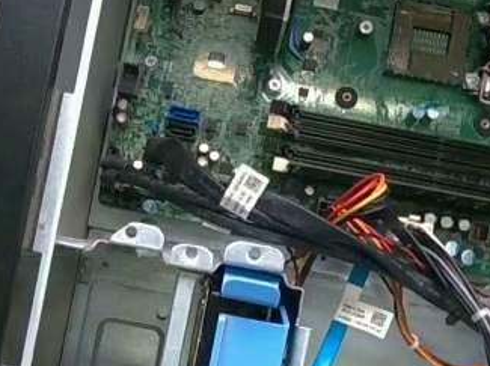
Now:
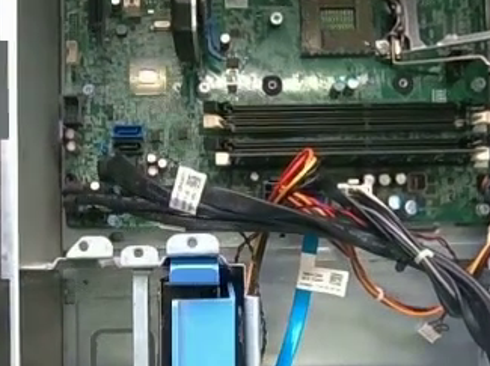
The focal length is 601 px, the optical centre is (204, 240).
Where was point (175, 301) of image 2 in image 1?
[222, 316]
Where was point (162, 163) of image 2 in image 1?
[214, 155]
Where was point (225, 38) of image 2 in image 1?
[308, 37]
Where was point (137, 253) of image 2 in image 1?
[190, 253]
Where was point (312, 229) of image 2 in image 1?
[366, 261]
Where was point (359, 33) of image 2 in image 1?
[449, 62]
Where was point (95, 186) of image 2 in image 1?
[138, 165]
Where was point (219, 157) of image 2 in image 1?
[277, 162]
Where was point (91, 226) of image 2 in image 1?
[124, 207]
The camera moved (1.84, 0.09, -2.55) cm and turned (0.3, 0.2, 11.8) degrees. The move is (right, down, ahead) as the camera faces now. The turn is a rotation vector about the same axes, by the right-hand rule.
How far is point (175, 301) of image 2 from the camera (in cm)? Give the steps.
Match in image 1: (222, 316)
Lens distortion: small
With the camera's turn undone = (222, 316) rotated by (-0.3, -0.2, -11.8) degrees = (235, 314)
Shift in x = 235 - 175 = 60 px
Pixels from centre = 235 - 204 = 31 px
Depth = (focal length * move right - pixels from centre * move ahead) / shift = (601 * 1.84 - 31 * (-2.55)) / 60 = (1105.84 - (-79.05)) / 60 = 1184.89 / 60 = 19.7 cm
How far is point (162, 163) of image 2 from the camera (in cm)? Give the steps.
Match in image 1: (214, 155)
Lens distortion: small
With the camera's turn undone = (214, 155) rotated by (-0.3, -0.2, -11.8) degrees = (195, 158)
Shift in x = 195 - 162 = 33 px
Pixels from centre = 195 - 204 = -9 px
Depth = (focal length * move right - pixels from centre * move ahead) / shift = (601 * 1.84 - (-9) * (-2.55)) / 33 = (1105.84 - 22.95) / 33 = 1082.89 / 33 = 32.8 cm
